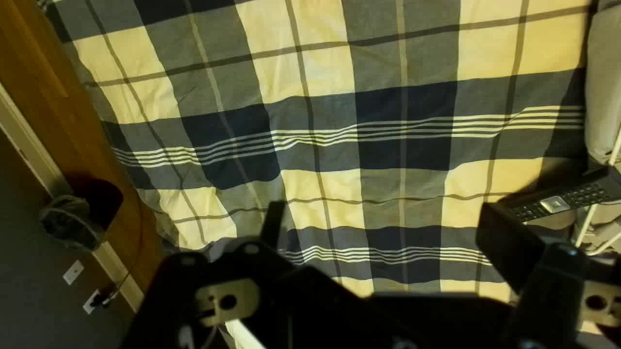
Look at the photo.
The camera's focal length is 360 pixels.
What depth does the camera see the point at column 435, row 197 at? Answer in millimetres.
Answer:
670mm
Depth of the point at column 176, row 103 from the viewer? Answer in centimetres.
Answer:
63.5cm
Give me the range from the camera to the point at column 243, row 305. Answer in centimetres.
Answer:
11.7cm
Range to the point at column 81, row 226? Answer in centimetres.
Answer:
159.1cm
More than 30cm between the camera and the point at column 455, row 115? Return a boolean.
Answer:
true
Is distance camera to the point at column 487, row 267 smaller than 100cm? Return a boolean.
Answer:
true
